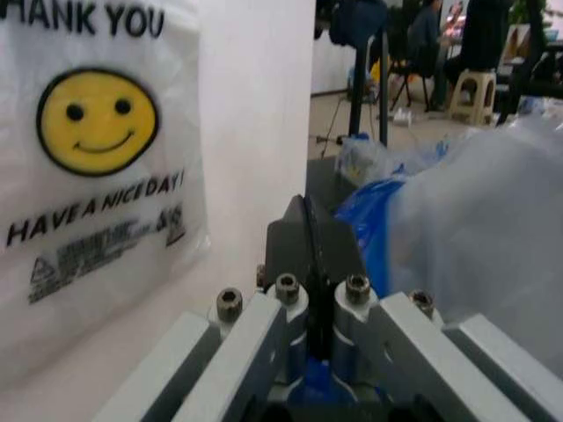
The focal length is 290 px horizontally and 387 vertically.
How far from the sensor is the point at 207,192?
48.1 cm

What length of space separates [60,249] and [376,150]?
1194 millimetres

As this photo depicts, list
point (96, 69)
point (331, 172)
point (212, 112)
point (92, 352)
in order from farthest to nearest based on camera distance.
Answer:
point (331, 172)
point (212, 112)
point (92, 352)
point (96, 69)

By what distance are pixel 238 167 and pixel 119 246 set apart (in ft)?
0.793

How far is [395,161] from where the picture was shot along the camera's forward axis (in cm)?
121.1

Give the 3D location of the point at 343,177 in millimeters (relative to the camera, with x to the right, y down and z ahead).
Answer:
(299, -127, 1331)

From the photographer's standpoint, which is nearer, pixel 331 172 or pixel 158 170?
pixel 158 170

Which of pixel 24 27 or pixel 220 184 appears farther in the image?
pixel 220 184

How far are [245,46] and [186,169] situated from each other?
0.672 ft

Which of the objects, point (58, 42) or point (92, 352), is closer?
point (58, 42)

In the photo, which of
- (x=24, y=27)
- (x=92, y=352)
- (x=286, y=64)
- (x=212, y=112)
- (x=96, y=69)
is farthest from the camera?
(x=286, y=64)

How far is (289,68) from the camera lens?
2.027 ft

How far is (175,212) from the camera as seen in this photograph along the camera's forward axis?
409 mm

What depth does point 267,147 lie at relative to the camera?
1.975 feet

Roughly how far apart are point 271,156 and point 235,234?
0.500ft

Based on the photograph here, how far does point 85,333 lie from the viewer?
0.347 meters

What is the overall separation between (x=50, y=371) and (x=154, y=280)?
0.442ft

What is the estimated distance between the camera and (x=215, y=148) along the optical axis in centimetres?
47.9

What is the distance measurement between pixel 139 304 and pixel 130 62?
0.806 ft

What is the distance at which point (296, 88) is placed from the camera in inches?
25.81

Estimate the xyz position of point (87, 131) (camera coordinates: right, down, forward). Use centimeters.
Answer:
(-20.2, -6.5, 29.8)

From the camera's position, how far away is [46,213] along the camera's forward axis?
10.96 inches

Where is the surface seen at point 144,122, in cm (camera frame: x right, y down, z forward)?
(-16.7, -8.4, 35.1)
